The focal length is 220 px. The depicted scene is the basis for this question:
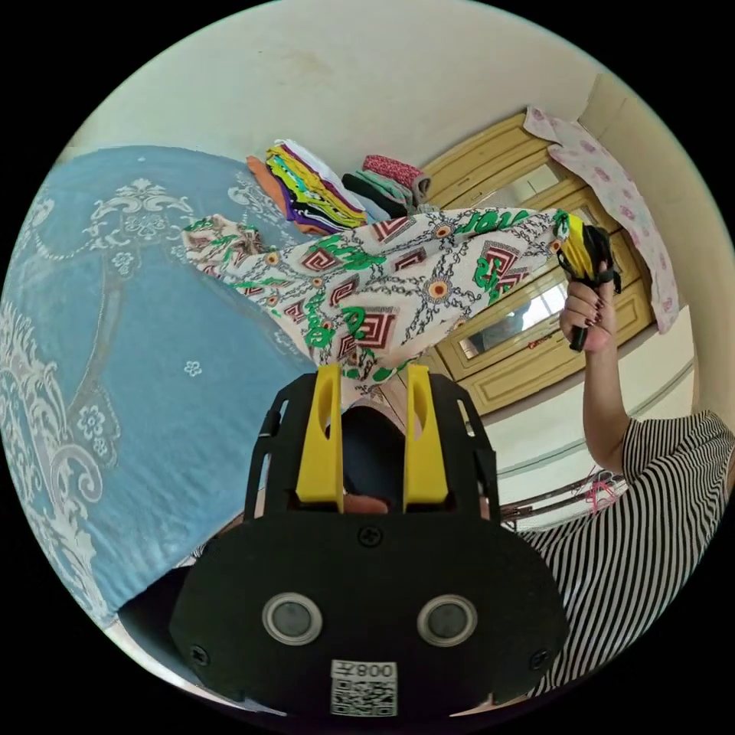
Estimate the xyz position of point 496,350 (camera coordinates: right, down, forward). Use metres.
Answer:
(0.969, -0.176, 1.466)

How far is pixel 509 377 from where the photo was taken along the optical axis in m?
1.47

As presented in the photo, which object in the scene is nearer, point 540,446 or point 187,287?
point 187,287

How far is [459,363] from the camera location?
5.498ft

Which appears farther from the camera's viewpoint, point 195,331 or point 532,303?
point 532,303

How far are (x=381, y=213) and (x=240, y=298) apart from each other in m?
0.94

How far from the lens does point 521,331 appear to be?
131.5 cm

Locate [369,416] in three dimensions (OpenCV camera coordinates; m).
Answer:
(0.000, 0.089, 0.436)

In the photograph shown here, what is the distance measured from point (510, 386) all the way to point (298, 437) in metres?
1.81

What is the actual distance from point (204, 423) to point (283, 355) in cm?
19.8

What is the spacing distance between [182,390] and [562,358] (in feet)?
6.44

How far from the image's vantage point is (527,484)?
1596 mm

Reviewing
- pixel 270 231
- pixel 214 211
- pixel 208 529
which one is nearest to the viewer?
pixel 208 529

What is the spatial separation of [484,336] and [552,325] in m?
0.53

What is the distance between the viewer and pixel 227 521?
195 mm

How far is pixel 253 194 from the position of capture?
0.51m

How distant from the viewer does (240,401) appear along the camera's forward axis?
11.45 inches

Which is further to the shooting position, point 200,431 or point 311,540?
point 200,431

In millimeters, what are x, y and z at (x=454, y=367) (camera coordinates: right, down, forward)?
(710, -52, 1712)

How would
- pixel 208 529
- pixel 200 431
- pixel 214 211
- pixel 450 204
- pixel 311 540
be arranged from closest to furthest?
1. pixel 311 540
2. pixel 208 529
3. pixel 200 431
4. pixel 214 211
5. pixel 450 204

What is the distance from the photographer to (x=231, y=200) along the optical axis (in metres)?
0.43

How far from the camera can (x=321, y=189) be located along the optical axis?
0.55m

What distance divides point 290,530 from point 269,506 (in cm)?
1.5
